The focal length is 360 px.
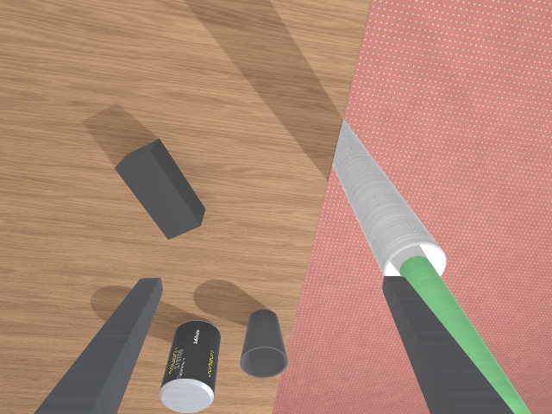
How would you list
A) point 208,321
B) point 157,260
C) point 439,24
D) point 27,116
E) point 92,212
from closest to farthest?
point 27,116 → point 92,212 → point 157,260 → point 208,321 → point 439,24

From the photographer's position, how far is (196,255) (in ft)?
1.65

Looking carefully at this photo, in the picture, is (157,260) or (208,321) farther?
(208,321)

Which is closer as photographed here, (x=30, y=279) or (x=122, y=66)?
(x=122, y=66)

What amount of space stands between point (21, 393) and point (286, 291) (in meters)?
0.52

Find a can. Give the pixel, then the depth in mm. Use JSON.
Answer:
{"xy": [191, 367], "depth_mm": 487}

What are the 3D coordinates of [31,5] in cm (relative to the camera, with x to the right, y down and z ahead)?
(-23.9, -19.7, 34.8)

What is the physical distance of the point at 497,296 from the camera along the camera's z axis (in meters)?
1.49

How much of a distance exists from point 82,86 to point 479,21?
1038 mm

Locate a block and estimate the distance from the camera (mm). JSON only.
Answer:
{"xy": [161, 189], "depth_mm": 405}

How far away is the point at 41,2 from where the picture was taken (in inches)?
13.67

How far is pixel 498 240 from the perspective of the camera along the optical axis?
134.4 centimetres

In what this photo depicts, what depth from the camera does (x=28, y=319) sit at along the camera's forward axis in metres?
0.55

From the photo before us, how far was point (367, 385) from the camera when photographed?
1.75m

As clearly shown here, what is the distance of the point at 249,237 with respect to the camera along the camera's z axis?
0.49 meters

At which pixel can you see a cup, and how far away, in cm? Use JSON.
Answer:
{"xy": [260, 337], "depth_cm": 50.3}

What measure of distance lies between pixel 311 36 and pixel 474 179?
3.479 ft

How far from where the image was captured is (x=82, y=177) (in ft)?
1.44

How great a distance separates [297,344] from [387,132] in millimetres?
997

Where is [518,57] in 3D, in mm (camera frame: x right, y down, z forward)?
(698, -430, 1024)
